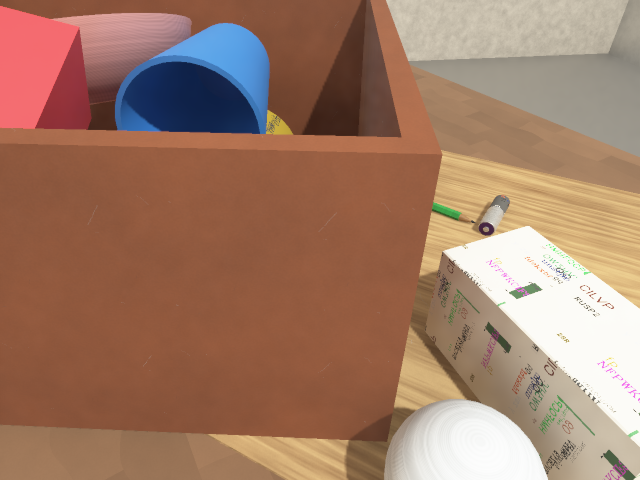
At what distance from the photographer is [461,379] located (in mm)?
271

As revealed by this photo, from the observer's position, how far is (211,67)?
226 millimetres

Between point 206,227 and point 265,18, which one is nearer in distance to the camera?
point 206,227

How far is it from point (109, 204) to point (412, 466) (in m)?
0.149

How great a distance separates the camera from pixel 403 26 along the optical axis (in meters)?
3.492

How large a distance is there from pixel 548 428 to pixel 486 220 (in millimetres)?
199

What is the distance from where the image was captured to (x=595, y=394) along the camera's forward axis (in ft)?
0.604

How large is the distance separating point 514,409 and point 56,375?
0.228m

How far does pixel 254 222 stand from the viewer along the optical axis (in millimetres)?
154

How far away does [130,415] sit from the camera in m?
0.235

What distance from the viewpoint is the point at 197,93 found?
1.088ft

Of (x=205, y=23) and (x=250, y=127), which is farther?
(x=205, y=23)

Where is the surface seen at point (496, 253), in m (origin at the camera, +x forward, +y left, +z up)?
(0.255, -0.100, -0.008)

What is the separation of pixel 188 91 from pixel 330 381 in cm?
22.9

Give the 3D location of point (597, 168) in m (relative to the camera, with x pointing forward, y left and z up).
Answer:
(0.481, -0.297, 0.077)

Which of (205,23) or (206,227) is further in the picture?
(205,23)

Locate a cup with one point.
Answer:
(200, 87)

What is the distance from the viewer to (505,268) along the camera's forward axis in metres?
0.245
